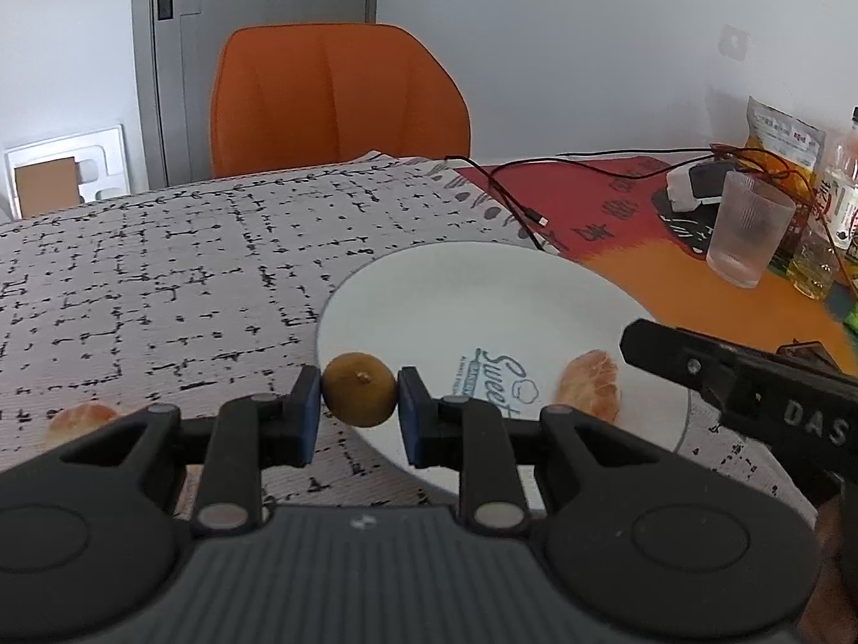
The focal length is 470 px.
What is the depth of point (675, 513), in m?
0.05
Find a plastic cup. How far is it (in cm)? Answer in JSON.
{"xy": [755, 213], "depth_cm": 33.9}
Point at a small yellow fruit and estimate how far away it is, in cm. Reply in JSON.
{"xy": [358, 385], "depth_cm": 13.7}
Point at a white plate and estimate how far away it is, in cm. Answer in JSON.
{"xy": [435, 307], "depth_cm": 29.7}
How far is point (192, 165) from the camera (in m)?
1.62
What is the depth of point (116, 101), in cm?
138.9
